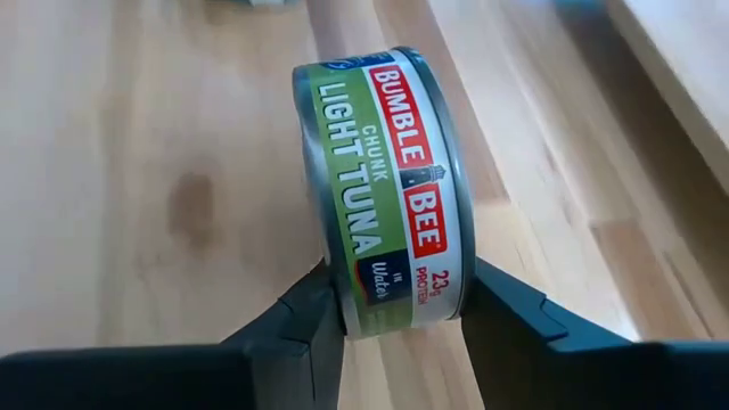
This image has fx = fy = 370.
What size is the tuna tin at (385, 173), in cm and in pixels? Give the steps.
Physical size ≈ 7.0 cm
Opposite edges: (360, 56), (419, 325)
Apparent size = sqrt((419 - 360)^2 + (325 - 56)^2) = 275 px
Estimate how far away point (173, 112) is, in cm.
16.6
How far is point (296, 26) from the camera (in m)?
0.212
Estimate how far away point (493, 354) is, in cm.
7.7
